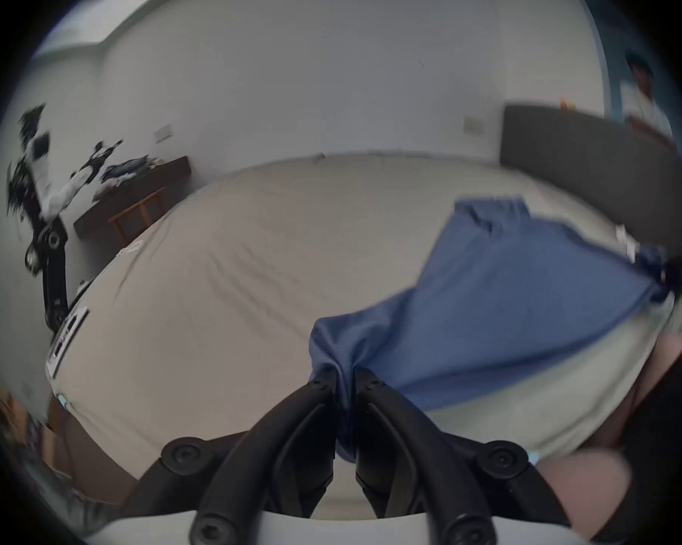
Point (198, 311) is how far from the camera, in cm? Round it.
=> 24
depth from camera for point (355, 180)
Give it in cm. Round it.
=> 63
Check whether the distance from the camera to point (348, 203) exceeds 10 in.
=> Yes.
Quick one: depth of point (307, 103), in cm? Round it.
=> 102
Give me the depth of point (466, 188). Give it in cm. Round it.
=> 53
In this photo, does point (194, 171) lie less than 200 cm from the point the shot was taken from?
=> Yes.
